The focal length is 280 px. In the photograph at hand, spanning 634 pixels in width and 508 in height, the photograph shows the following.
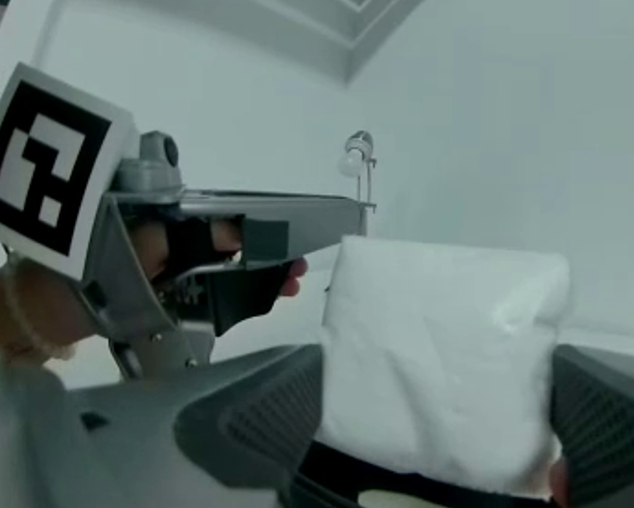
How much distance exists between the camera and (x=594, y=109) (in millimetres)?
332

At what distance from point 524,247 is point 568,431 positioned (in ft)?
2.022

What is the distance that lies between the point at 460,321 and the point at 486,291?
0.038 ft

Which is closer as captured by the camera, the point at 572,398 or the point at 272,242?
the point at 572,398

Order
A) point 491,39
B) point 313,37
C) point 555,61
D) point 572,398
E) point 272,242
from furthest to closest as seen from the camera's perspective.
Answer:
point 313,37 → point 491,39 → point 555,61 → point 272,242 → point 572,398

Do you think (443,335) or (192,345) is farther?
(192,345)

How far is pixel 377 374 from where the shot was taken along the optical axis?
0.276 feet

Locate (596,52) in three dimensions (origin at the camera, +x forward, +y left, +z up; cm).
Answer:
(29.4, -57.1, 44.7)

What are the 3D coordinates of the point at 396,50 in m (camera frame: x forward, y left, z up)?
(0.758, -0.214, 0.677)

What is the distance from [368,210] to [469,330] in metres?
0.680

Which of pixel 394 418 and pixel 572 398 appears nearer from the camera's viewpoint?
pixel 572 398

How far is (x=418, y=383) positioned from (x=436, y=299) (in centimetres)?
2.5

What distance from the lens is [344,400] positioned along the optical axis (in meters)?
0.091

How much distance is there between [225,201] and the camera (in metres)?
0.124

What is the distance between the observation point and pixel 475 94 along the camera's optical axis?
1.845ft

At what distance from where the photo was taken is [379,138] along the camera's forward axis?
2.788 ft

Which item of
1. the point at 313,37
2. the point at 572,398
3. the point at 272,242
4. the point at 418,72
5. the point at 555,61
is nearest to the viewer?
the point at 572,398

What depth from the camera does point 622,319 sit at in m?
0.347

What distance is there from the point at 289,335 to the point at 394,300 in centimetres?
50.4

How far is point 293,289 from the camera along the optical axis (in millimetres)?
199

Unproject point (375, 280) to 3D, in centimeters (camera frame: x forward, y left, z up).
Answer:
(9.5, -2.0, -0.9)

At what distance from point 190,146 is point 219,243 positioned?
29.39 inches

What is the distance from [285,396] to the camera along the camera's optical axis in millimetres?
78
